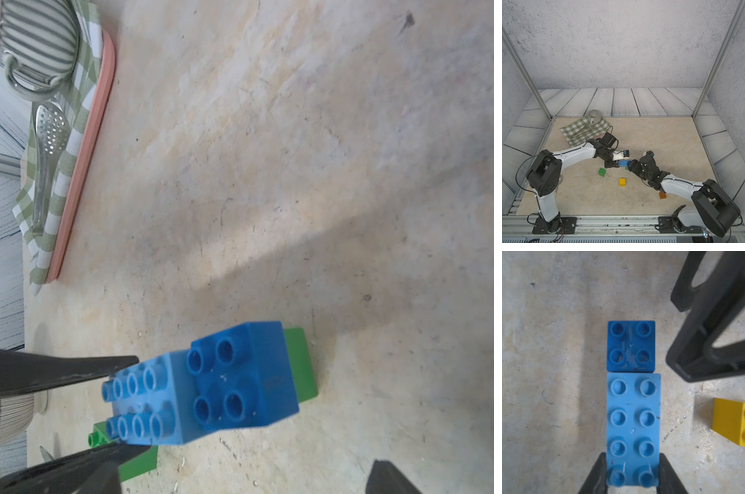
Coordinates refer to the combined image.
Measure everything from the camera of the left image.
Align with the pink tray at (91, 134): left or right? left
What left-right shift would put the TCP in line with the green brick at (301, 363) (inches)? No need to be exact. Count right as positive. 1
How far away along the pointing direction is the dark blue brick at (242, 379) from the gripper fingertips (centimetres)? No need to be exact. 2
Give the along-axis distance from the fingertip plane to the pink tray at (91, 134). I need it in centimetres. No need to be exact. 31
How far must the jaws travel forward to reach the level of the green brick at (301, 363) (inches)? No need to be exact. 2
